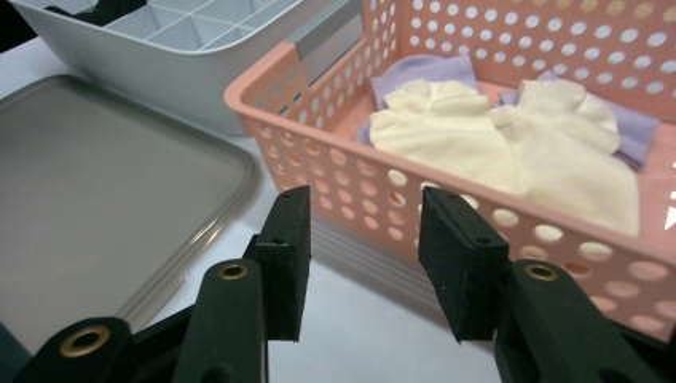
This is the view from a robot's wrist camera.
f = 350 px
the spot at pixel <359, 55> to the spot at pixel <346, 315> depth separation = 8.5 centimetres
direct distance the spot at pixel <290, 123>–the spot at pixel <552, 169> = 15.3 centimetres
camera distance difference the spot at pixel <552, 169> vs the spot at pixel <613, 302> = 6.7 centimetres
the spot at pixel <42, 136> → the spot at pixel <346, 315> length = 31.8 centimetres
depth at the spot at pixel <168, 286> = 20.2 centimetres
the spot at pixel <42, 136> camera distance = 30.7 centimetres
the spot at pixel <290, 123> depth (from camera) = 16.1 centimetres
